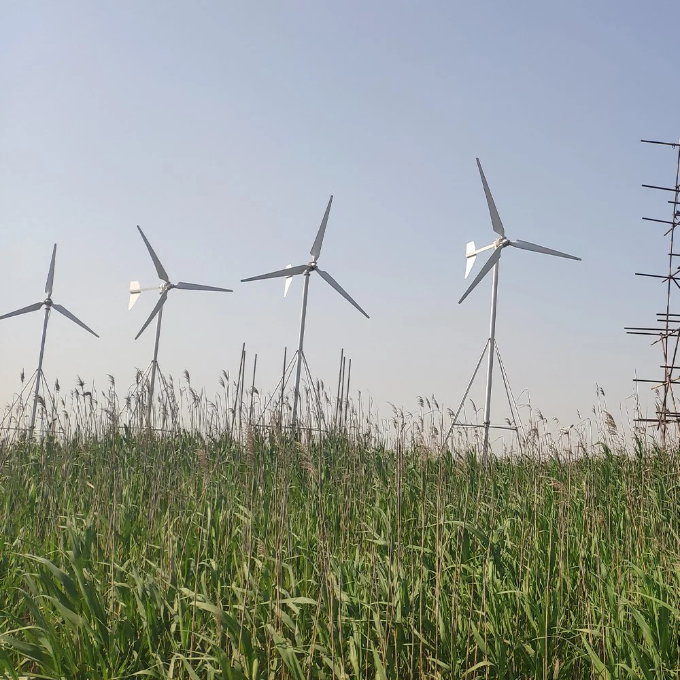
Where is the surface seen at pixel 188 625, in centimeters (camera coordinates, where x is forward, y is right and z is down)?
(480, -101, 190)

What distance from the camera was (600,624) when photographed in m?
4.65

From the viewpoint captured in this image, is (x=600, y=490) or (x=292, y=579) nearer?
(x=292, y=579)

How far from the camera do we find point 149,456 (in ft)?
34.2

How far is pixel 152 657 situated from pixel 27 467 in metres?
6.39

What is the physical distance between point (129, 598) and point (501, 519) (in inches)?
158

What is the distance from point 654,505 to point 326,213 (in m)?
14.1

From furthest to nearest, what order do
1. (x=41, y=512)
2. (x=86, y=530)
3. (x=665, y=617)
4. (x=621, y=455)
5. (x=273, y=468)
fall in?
(x=621, y=455) → (x=273, y=468) → (x=41, y=512) → (x=86, y=530) → (x=665, y=617)

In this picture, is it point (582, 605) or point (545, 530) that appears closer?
point (582, 605)

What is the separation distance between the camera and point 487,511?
739 centimetres

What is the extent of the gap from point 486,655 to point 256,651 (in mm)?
1409

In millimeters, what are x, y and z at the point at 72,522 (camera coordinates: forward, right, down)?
(6398, -2372, 1618)

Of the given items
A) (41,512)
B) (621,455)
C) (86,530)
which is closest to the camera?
(86,530)

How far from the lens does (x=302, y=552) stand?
20.5 ft

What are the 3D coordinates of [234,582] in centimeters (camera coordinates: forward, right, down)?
(553, -80, 186)

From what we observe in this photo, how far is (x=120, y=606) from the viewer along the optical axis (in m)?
5.02

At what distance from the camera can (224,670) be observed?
13.1ft

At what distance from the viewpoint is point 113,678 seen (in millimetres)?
4242

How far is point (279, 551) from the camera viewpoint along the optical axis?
13.7 ft

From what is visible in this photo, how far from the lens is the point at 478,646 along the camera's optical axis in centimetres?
448

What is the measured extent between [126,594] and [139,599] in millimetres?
343

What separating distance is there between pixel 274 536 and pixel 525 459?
567 cm

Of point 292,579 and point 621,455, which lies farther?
point 621,455
